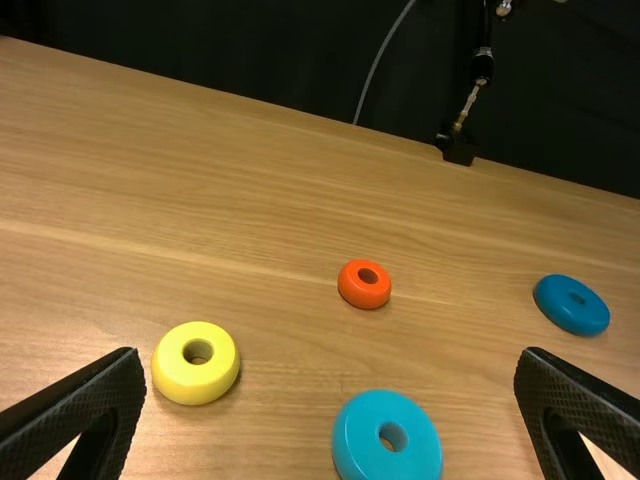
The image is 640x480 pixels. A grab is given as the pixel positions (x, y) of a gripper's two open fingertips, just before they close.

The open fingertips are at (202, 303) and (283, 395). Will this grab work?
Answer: No

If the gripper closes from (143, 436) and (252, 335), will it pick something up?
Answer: Yes

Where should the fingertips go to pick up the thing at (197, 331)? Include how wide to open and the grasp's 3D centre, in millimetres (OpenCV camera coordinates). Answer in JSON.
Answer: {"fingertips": [[132, 369], [255, 372]], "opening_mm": 69, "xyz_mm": [-74, 78, 227]}

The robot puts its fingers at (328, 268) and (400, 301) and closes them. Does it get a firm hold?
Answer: Yes

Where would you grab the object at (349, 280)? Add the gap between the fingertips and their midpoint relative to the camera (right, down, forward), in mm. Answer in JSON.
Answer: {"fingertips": [[325, 272], [399, 308]], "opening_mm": 65, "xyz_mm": [31, 42, 317]}

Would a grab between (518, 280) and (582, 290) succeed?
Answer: No

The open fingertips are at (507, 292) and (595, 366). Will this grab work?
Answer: No

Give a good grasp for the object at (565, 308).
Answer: [[526, 278], [611, 342]]

